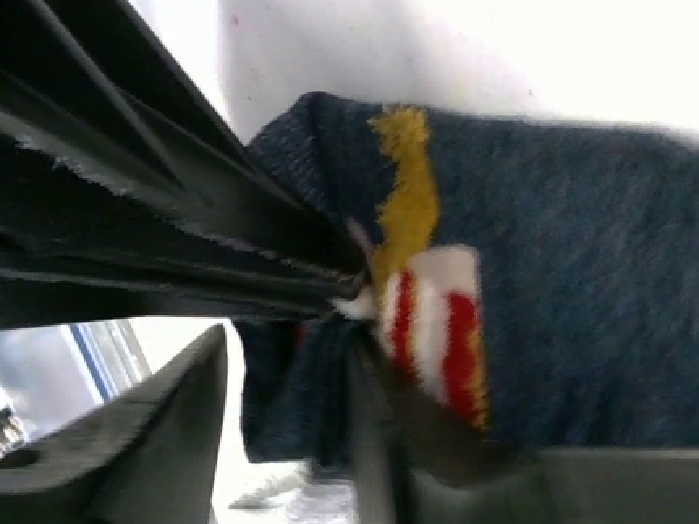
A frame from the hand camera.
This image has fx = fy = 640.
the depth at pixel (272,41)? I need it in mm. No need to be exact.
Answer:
134 millimeters.
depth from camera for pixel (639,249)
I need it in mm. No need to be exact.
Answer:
87 millimeters.
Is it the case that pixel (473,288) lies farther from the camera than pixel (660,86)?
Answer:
Yes.
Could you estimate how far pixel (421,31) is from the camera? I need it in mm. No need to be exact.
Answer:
106 millimeters.
